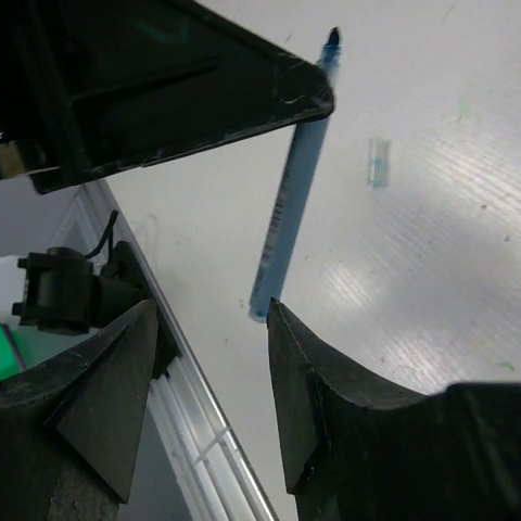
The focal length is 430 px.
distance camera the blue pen 14.4 centimeters.
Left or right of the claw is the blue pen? Right.
